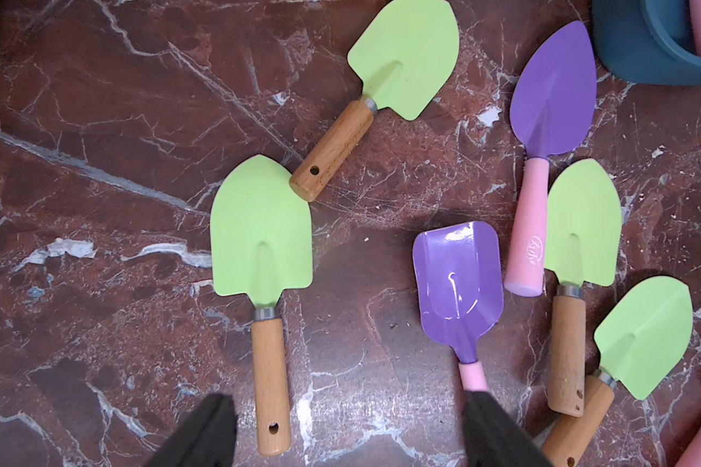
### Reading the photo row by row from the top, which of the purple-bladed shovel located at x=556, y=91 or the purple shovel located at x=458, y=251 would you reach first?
the purple-bladed shovel

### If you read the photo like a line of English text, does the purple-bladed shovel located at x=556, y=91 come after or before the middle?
after

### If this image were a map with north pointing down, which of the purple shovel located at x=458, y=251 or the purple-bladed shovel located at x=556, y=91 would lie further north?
the purple shovel

